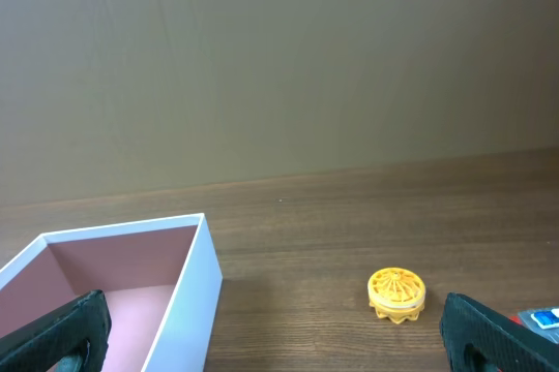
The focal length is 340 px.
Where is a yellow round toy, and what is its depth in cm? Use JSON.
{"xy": [396, 295], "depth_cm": 30.4}
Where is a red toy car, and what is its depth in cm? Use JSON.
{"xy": [558, 320], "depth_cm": 20.8}
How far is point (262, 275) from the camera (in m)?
0.393
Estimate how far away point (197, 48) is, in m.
0.551
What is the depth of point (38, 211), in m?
0.664
